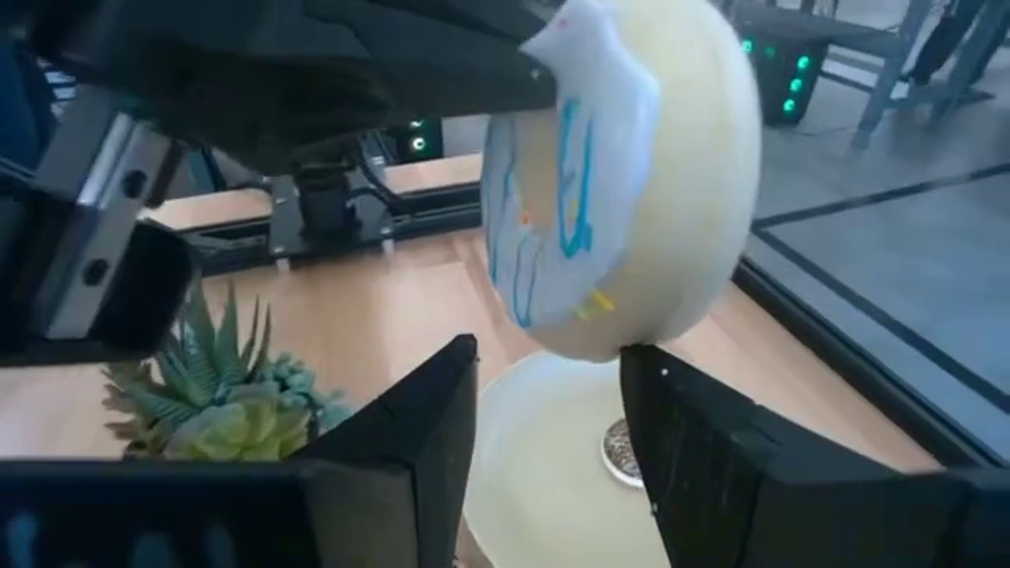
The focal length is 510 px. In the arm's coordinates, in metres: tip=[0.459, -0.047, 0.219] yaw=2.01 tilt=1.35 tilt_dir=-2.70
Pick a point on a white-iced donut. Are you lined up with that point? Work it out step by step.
White-iced donut: at (619, 179)
Going straight down, the gripper lands: below the picture
Error right in the picture ≈ 0.011 m
Error up in the picture ≈ 0.006 m
Picture right, in the arm's axes = (cos(yaw), sin(yaw)) = (cos(2.01), sin(2.01)) = (-0.425, 0.905)
Picture up, in the arm's axes = (-sin(yaw), cos(yaw)) = (-0.905, -0.425)
Move = error right · picture right + error up · picture up = 0.011 · (-0.425, 0.905) + 0.006 · (-0.905, -0.425) = (-0.010, 0.007) m
Goal = tip + move = (0.459, -0.047) + (-0.010, 0.007) = (0.449, -0.040) m
Length of the move = √((-0.010)² + 0.007²) = 0.012 m
Lined up (within 0.02 m)? 0.012 < 0.02, so yes
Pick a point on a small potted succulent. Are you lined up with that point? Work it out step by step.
Small potted succulent: at (223, 403)
Going straight down, the gripper lands: below the picture
Error right in the picture ≈ -0.167 m
Error up in the picture ≈ 0.116 m
Picture right, in the arm's axes = (cos(yaw), sin(yaw)) = (cos(2.01), sin(2.01)) = (-0.425, 0.905)
Picture up, in the arm's axes = (-sin(yaw), cos(yaw)) = (-0.905, -0.425)
Move = error right · picture right + error up · picture up = -0.167 · (-0.425, 0.905) + 0.116 · (-0.905, -0.425) = (-0.034, -0.200) m
Goal = tip + move = (0.459, -0.047) + (-0.034, -0.200) = (0.425, -0.247) m
Length of the move = √((-0.034)² + (-0.200)²) = 0.203 m
Lined up (within 0.02 m)? 0.203 ≥ 0.02, so no
